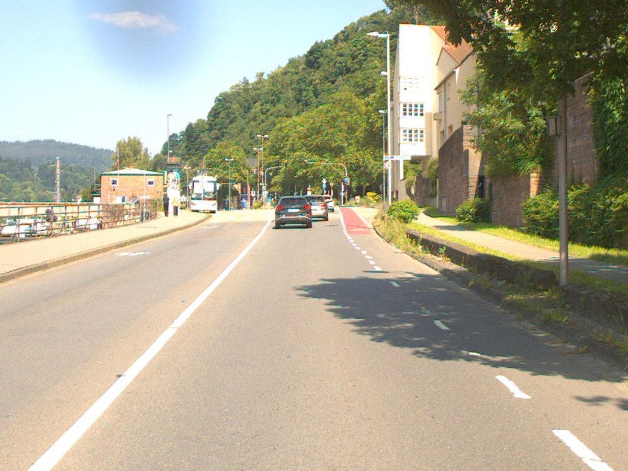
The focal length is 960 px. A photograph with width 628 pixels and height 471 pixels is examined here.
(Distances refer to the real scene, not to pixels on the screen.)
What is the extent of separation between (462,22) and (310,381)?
7.42 meters

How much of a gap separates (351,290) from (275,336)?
529cm

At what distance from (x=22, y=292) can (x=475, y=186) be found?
2987 centimetres

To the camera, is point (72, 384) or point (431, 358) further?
point (431, 358)

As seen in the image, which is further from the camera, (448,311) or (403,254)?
(403,254)

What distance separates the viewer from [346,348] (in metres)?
9.73

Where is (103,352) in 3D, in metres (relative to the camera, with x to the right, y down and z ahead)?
(-2.13, 1.12, 9.76)

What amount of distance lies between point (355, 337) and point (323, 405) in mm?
3235

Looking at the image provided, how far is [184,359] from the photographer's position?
30.1 ft

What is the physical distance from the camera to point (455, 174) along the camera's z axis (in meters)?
47.9

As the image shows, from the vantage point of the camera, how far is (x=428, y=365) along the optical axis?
8.79 meters

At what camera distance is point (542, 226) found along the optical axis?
30128mm

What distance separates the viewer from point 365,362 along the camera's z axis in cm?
890

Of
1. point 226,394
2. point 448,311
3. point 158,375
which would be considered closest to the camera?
point 226,394

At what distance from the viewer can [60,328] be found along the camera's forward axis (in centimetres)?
1161

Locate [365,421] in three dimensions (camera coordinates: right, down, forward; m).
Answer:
(0.35, 1.22, 6.62)

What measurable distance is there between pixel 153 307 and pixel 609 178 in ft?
47.1

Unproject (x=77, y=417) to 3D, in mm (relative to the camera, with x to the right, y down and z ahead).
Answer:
(-1686, 1239, 6887)

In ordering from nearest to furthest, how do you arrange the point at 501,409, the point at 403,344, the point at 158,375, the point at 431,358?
the point at 501,409 < the point at 158,375 < the point at 431,358 < the point at 403,344

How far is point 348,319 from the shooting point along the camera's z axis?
11933mm

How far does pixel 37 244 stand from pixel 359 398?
23.6 meters

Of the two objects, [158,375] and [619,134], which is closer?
[158,375]

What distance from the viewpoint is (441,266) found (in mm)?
20786
